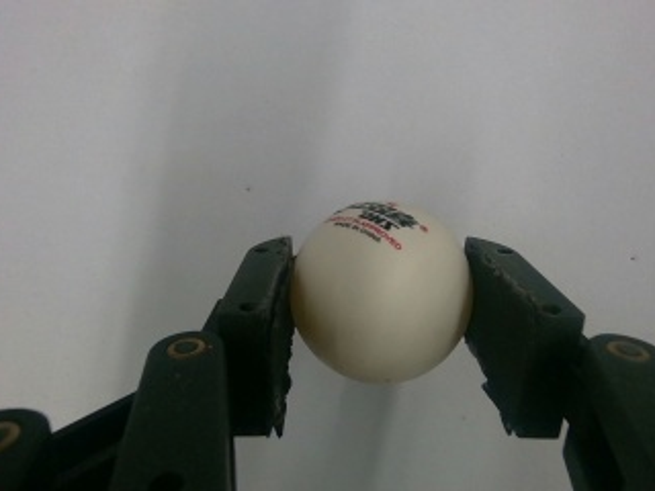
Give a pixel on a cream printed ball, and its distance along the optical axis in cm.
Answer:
(381, 293), 7.0 cm

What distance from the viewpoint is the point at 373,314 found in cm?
7.1

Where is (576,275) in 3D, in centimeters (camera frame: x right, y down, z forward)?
(7.9, 0.9, 13.9)

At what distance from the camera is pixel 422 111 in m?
0.147

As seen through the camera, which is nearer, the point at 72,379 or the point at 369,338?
the point at 369,338

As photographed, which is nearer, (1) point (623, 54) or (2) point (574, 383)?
(2) point (574, 383)

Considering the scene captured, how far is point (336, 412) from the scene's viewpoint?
0.154m

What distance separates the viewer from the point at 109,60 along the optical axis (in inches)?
6.60

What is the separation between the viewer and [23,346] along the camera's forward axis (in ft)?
0.575

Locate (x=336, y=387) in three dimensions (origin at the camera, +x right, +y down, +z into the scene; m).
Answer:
(0.003, 0.049, 0.153)

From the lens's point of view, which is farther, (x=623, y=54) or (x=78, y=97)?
(x=78, y=97)

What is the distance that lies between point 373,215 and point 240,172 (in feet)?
0.308

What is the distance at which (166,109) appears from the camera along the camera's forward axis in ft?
0.537

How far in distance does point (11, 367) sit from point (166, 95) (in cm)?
12.2

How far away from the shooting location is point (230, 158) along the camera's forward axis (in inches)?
6.28

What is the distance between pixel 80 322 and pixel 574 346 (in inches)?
6.62

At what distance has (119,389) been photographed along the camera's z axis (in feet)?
0.552

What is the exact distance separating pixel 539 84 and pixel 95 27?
0.161 meters
